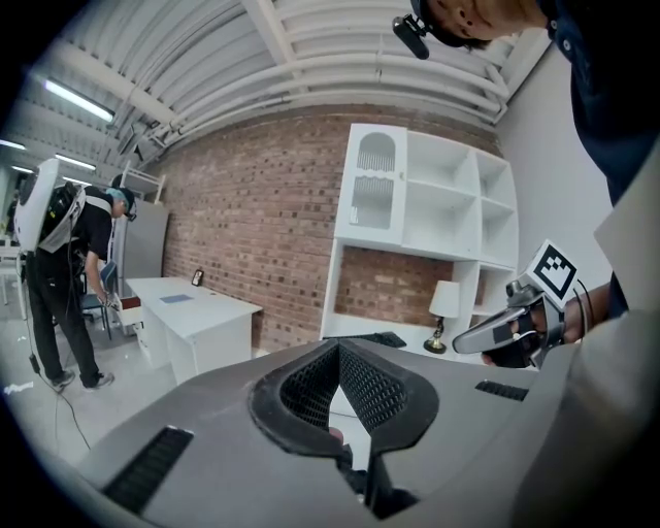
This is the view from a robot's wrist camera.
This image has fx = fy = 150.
**What's the distance from my viewpoint to point (228, 306)?**
936 millimetres

**Camera distance of point (205, 199)?**
1222 millimetres

**distance from camera to point (287, 161)?**
1077 millimetres

**What's nearer the camera in this picture, point (321, 151) or point (460, 174)?**
Point (460, 174)

**Please tell me the depth of point (290, 229) as seen from the camera.**
1060 millimetres

